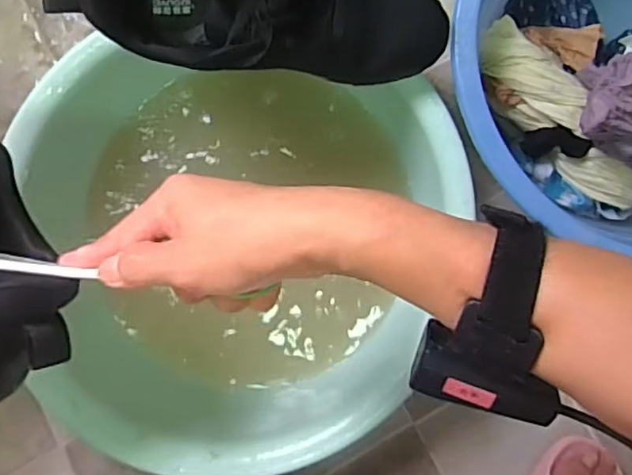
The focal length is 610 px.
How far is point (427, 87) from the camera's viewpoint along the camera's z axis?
1.638ft

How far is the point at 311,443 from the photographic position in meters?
0.513

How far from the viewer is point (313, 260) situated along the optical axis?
0.923 ft

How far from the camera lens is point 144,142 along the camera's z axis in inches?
23.60

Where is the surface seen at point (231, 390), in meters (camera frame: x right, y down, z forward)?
(-0.071, 0.130, 0.590)

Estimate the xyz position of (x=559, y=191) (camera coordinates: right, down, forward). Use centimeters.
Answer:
(23.2, -4.5, 55.6)

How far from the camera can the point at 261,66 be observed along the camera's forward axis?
16.78 inches

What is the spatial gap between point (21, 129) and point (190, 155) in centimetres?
14.6

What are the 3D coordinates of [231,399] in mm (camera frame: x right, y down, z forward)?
(-70, 135, 582)

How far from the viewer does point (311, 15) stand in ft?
1.391

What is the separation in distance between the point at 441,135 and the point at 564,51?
0.171m

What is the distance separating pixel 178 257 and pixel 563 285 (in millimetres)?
175

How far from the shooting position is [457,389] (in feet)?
1.012

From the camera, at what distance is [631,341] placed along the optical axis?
0.758 ft

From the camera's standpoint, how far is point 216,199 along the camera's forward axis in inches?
11.82
